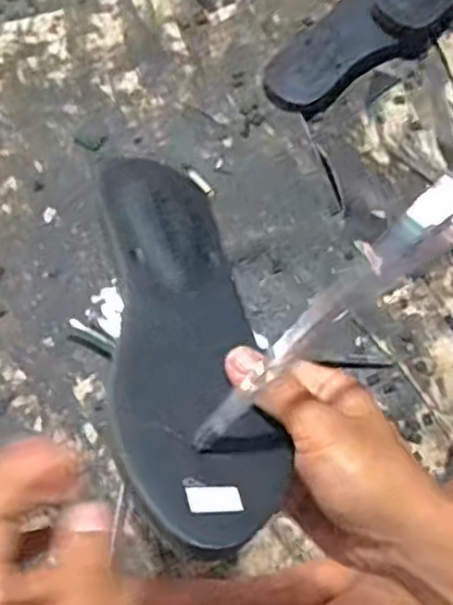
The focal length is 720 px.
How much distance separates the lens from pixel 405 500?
32.2cm

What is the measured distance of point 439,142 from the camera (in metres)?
0.762

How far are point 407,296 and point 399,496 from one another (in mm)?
406

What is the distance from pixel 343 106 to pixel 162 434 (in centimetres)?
54.4

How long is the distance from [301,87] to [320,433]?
52.2 cm

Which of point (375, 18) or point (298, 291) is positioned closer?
point (298, 291)

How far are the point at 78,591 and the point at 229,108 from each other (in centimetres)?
57.9

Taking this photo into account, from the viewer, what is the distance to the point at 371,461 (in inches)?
13.00

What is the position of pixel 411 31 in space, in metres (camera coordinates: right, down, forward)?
(0.198, -0.286, 0.784)

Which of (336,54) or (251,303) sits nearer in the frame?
(251,303)

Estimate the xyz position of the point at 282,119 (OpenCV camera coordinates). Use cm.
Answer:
(5.9, -18.7, 76.7)

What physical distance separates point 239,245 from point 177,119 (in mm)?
155

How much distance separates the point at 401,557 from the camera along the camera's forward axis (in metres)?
0.328

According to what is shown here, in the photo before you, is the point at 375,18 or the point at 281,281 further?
the point at 375,18

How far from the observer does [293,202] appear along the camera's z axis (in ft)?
2.435

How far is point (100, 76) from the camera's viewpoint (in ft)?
2.612

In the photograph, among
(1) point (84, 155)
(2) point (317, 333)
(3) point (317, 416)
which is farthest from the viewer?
(1) point (84, 155)

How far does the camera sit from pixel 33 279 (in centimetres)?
71.6

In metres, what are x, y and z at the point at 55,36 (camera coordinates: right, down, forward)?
(-0.179, -0.279, 0.814)

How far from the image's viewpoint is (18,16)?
82.9cm

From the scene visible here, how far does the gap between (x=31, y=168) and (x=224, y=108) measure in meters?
0.205

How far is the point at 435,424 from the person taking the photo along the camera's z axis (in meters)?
0.654

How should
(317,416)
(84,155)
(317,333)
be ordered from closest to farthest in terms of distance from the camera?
(317,416), (317,333), (84,155)
